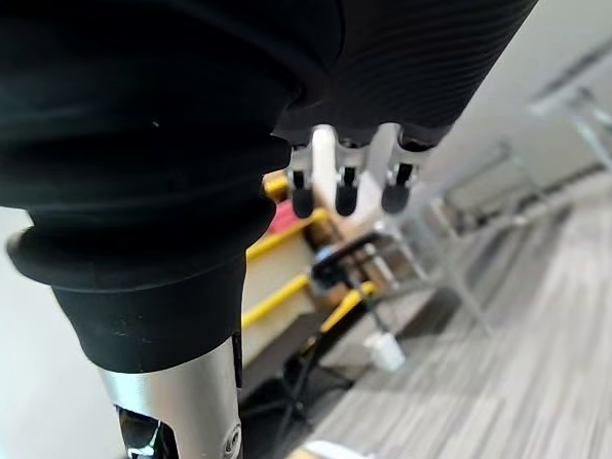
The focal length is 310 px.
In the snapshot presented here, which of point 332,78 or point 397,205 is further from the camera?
point 397,205

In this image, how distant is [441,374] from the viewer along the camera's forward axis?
120.2 centimetres

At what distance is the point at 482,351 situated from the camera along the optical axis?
1182 millimetres

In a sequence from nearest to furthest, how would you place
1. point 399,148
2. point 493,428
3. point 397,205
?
point 399,148 < point 397,205 < point 493,428

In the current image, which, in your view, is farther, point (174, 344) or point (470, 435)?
point (470, 435)

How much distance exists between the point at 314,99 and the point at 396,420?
1.312 m

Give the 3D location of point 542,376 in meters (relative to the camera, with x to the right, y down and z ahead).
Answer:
(0.704, 0.437, 0.898)

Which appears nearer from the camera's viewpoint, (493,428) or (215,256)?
(215,256)

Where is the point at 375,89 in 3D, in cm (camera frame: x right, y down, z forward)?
(1.6, -3.3, 7.5)

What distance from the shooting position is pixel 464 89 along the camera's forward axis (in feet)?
0.262

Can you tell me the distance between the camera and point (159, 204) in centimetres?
5.2

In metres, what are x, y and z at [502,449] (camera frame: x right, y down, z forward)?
(0.502, 0.562, 0.761)

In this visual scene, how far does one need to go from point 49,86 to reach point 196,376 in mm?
55

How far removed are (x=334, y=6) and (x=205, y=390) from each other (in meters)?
0.076

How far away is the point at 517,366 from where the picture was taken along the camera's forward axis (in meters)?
1.002

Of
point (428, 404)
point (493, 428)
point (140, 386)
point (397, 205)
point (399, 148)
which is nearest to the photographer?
point (140, 386)

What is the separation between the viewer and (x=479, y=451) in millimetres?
797

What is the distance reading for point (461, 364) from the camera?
118.8 cm

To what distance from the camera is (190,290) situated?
0.062m

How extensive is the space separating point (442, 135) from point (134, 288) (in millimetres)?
98

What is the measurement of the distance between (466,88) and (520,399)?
1.114m

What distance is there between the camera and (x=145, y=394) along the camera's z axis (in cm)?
5.9

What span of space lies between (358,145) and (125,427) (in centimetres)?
11.6
